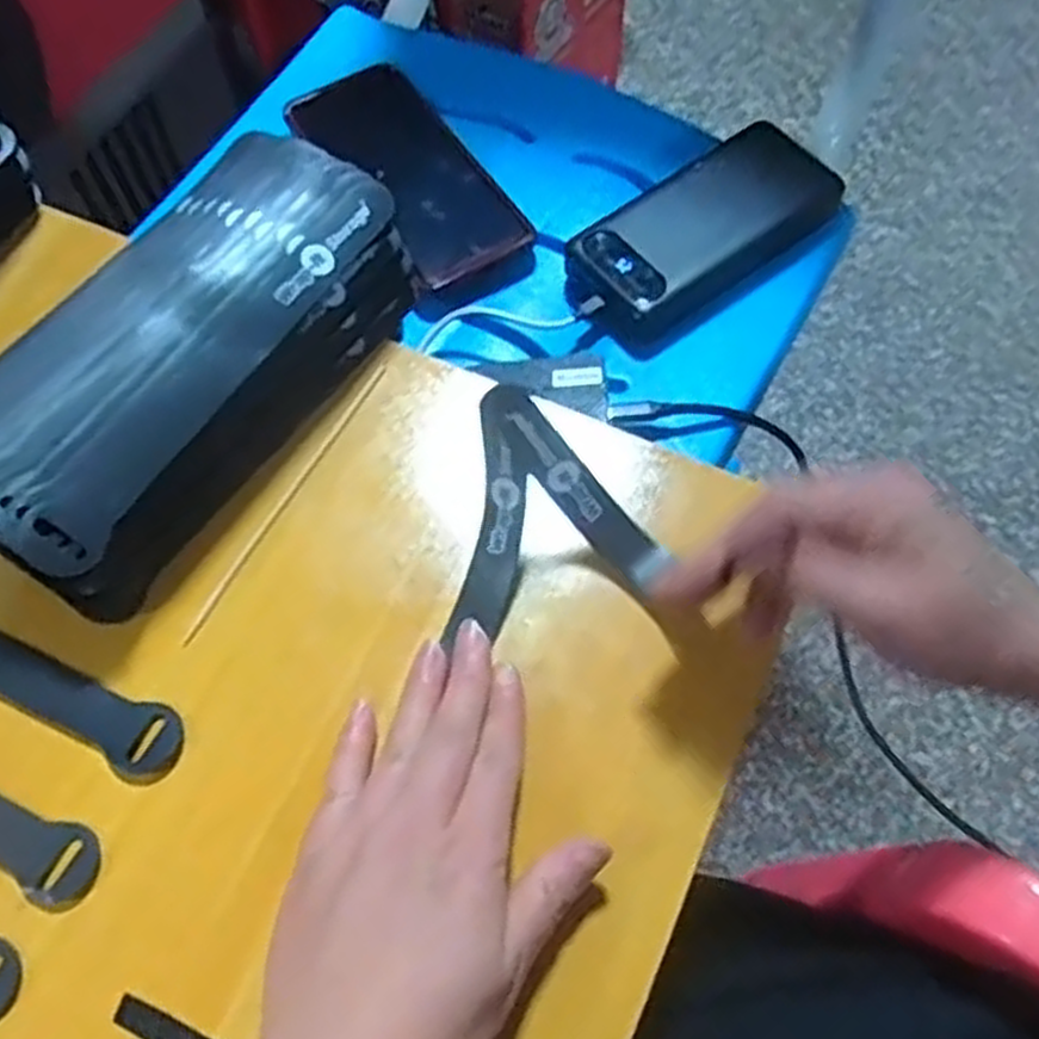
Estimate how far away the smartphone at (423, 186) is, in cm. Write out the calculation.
Edge pixels: (334, 81), (485, 268)
True size parallel to the image plane ≈ 14.7 cm
Size in the image = √((485 − 334)² + (268 − 81)²) = 240 px
Focal length ≈ 950 px
Distance from the camera = focal length × true size / size in the image = 950 × 14.7 / 240 = 58.2 cm
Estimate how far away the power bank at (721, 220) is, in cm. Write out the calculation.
Edge pixels: (568, 297), (794, 140)
True size parallel to the image plane ≈ 15.9 cm
Size in the image = √((794 − 568)² + (297 − 140)²) = 275 px
Distance from the camera = focal length × true size / size in the image = 950 × 15.9 / 275 = 54.9 cm
